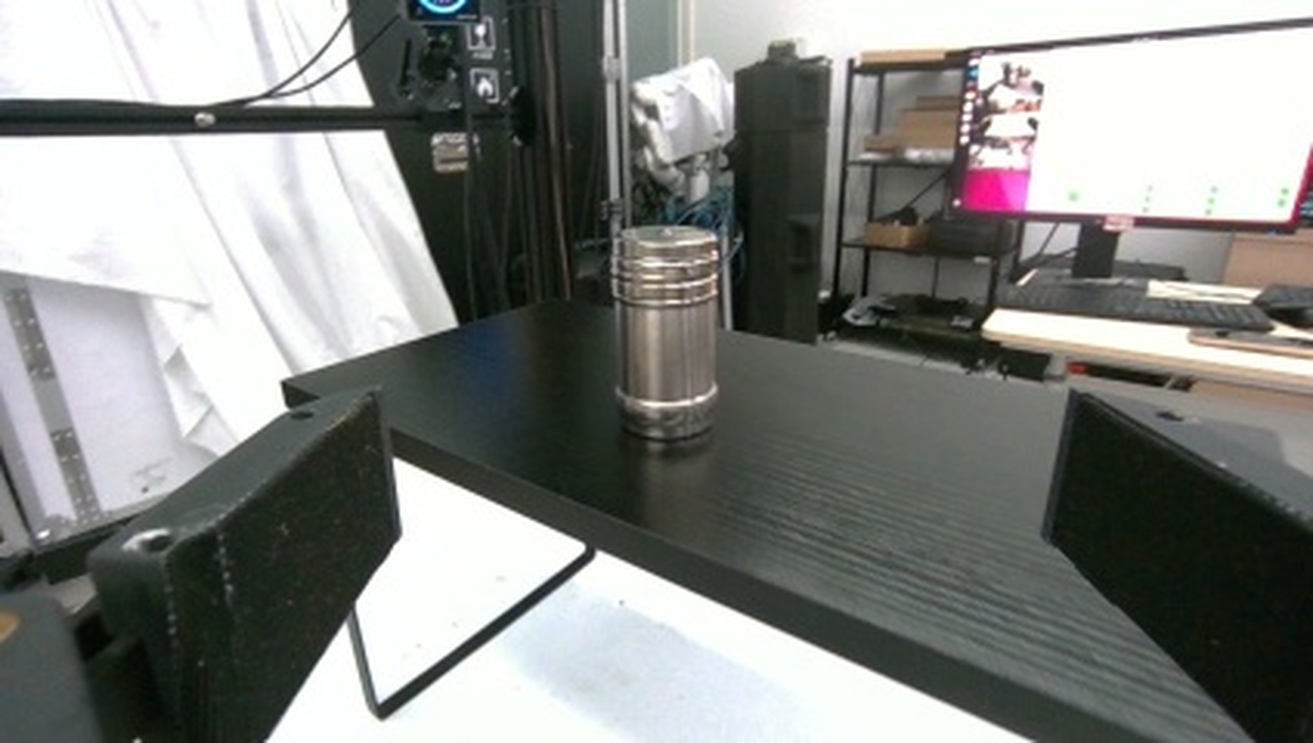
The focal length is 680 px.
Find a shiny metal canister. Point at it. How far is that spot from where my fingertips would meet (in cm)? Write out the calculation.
Where the fingertips would meet: pixel (709, 408), depth: about 11.2 cm
Shiny metal canister: pixel (667, 332), depth: about 25.5 cm
Ahead = object depth - fingertip depth = 25.5 - 11.2 = 14.3 cm
Right of the fingertips: about -0.5 cm
Down from the fingertips: about -2.0 cm
Straight-line distance = sqrt(ahead^2 + right^2 + down^2) = sqrt(14.3^2 + (-0.5)^2 + (-2.0)^2) = 14.4 cm
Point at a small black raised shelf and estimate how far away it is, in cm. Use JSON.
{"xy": [868, 478], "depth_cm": 24.0}
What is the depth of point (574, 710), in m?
0.409
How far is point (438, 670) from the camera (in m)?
0.440
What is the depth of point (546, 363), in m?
0.360
